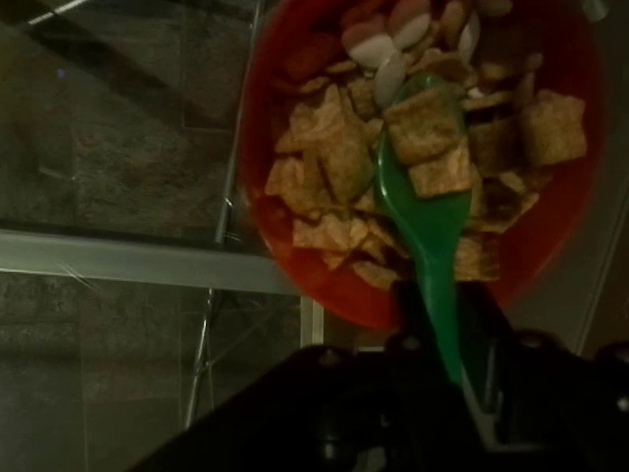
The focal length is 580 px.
Between the spot at column 375, row 110 and the spot at column 215, row 53, the greater distance from the camera belongs to the spot at column 215, row 53.
Between the spot at column 588, row 243 and the spot at column 373, row 110, the greater distance from the camera belongs to the spot at column 588, row 243.
Between the spot at column 484, row 408 and the pink bowl at column 341, row 294, the greater distance from the camera belongs to the pink bowl at column 341, row 294.
Between the spot at column 400, row 161 and the spot at column 250, row 373, the greater distance from the camera belongs to the spot at column 250, row 373.
The depth of the spoon at column 434, row 238 is 17.0 cm.
Straight-line distance, the pink bowl at column 341, row 294 to the spot at column 375, row 110: 6.0 cm.
